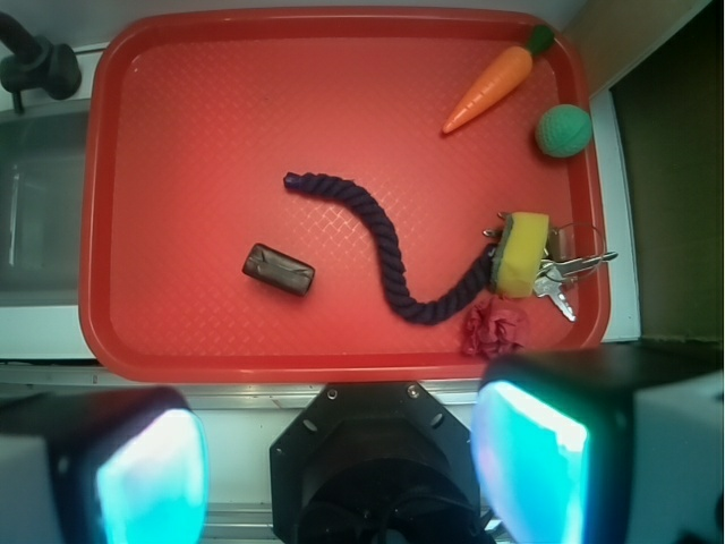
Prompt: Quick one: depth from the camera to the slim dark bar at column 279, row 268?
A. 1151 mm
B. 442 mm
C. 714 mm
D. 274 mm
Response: D. 274 mm

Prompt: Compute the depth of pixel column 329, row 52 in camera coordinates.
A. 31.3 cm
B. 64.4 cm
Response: A. 31.3 cm

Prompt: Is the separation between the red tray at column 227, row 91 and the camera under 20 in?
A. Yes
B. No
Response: A. Yes

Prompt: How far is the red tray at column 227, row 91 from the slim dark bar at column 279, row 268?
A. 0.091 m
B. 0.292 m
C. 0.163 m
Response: C. 0.163 m

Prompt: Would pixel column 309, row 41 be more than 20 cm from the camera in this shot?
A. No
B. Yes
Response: B. Yes

